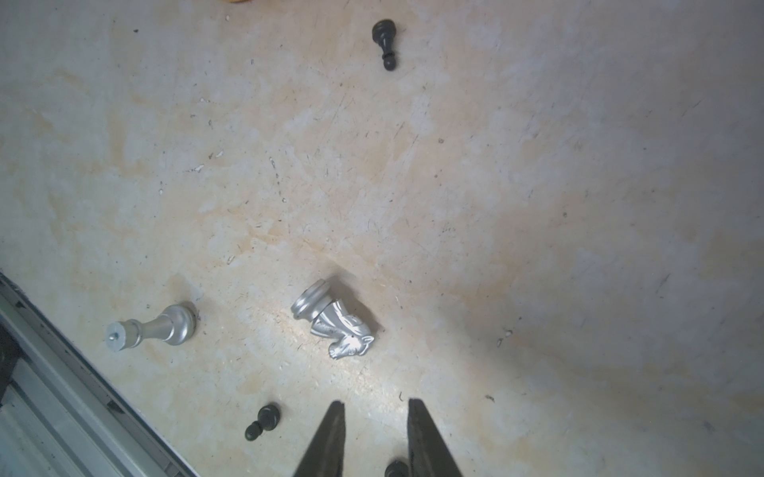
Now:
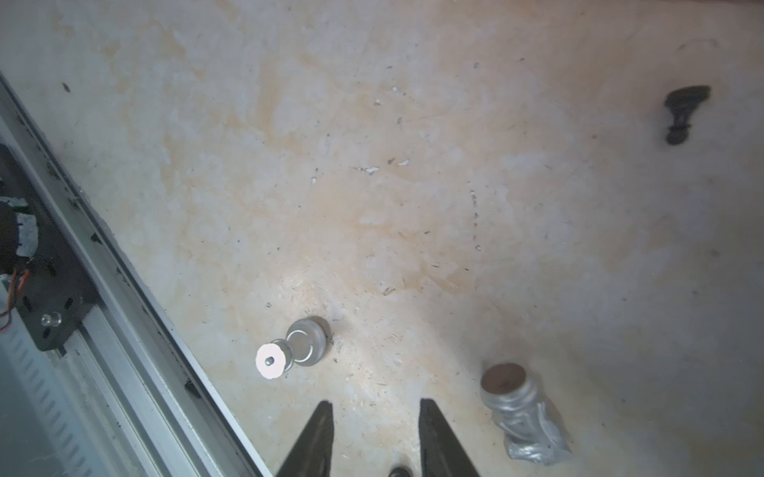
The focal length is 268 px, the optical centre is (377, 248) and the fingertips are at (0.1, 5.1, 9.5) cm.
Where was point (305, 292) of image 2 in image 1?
[172, 284]
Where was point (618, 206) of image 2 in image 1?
[370, 130]
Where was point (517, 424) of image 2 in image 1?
[318, 325]
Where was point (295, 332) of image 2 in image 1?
[159, 316]
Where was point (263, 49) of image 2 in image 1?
[106, 103]
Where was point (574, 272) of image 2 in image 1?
[352, 193]
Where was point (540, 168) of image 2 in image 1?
[311, 122]
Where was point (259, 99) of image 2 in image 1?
[110, 142]
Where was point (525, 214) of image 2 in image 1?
[309, 161]
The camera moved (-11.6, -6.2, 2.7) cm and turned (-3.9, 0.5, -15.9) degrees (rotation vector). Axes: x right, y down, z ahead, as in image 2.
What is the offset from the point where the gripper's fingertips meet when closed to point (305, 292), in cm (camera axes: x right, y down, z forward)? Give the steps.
Same point in image 1: (172, 284)
Lens distortion: small
Corrected for the turn = (172, 284) rotated by (3.9, -0.5, 15.9) degrees = (169, 208)
Parallax in x = 169 - 305 = -136 px
Pixels from centre = 169 - 377 = -208 px
Depth = (focal length · move right - pixels from centre · move ahead) / parallax = (268 · (-11.6) - (-208) · 2.7) / (-136) = (-3108.8 - (-561.6)) / (-136) = -2547.2 / (-136) = 18.7 cm
Right of the camera ≈ -5.0 cm
Down from the camera ≈ 2.8 cm
Offset = (right, down, depth) - fingertips = (-5.0, 2.8, 18.7) - (0.1, 5.1, 9.5) = (-5.1, -2.3, 9.2) cm
Would the fingertips close on that exact spot? no
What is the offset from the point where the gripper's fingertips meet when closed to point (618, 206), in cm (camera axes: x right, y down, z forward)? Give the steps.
Same point in image 1: (370, 130)
Lens distortion: small
Corrected for the turn = (370, 130) rotated by (3.9, -0.5, 15.9) degrees = (404, 110)
Parallax in x = 404 - 618 = -214 px
Pixels from centre = 404 - 377 = 27 px
Depth = (focal length · move right - pixels from centre · move ahead) / parallax = (268 · (-11.6) - 27 · 2.7) / (-214) = (-3108.8 - 72.9) / (-214) = -3181.7 / (-214) = 14.9 cm
Right of the camera ≈ 13.5 cm
Down from the camera ≈ -2.2 cm
Offset = (right, down, depth) - fingertips = (13.5, -2.2, 14.9) - (0.1, 5.1, 9.5) = (13.4, -7.3, 5.4) cm
Would the fingertips close on that exact spot? no
